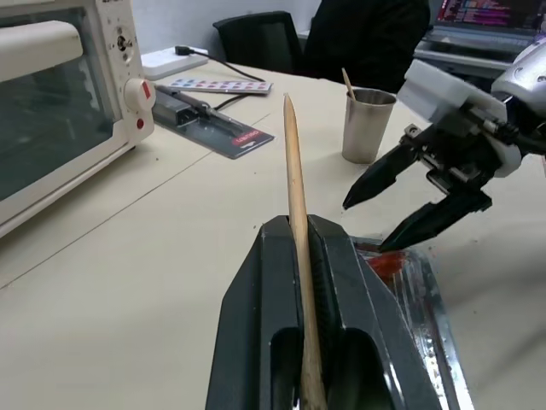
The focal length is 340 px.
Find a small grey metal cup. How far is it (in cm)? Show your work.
Location: (368, 113)
Endpoints: (365, 163), (372, 89)
Span in pixels = sqrt((372 - 365)**2 + (163 - 89)**2) = 74 px
Actual span ~ 9.9 cm
Depth = focal length * actual span / span in pixels = 340 * 9.9 / 74 = 45.5 cm
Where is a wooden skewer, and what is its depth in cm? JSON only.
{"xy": [313, 397], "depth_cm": 6.5}
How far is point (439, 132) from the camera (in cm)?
24.5
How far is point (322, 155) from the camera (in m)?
0.47
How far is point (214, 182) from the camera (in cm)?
40.3
